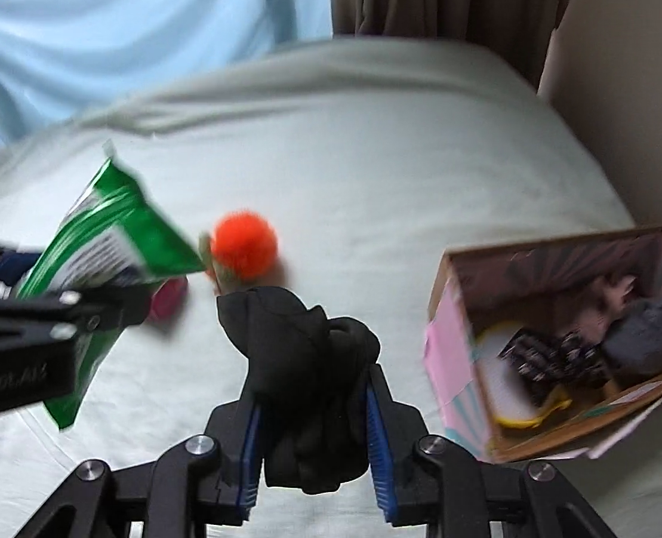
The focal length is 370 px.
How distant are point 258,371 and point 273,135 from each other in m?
0.478

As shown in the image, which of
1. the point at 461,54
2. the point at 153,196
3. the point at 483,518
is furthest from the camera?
the point at 461,54

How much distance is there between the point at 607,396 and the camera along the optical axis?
0.913 feet

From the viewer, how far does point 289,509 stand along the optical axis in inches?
10.35

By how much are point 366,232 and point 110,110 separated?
1.835 feet

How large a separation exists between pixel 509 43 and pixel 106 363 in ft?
3.283

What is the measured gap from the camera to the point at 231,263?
1.182ft

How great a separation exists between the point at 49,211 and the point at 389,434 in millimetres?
644

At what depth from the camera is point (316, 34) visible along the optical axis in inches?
30.69

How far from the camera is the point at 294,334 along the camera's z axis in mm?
103

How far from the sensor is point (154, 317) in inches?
14.60

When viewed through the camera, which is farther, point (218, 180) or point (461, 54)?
point (461, 54)

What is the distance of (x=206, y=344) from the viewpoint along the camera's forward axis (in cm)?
35.2

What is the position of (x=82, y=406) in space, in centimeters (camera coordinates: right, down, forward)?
(-27.0, 14.9, 31.5)

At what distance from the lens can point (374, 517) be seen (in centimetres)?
25.5

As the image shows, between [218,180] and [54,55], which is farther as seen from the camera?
[54,55]

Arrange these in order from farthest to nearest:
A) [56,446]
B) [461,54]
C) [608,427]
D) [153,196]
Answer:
[461,54] > [153,196] > [56,446] > [608,427]

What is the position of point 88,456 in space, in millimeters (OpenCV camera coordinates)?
(-250, 194, 285)

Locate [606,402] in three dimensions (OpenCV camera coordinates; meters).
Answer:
(0.255, 0.119, 0.253)

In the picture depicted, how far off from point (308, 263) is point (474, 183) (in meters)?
0.240

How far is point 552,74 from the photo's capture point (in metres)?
0.673

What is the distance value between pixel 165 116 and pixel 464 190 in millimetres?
495

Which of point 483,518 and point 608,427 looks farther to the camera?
point 608,427
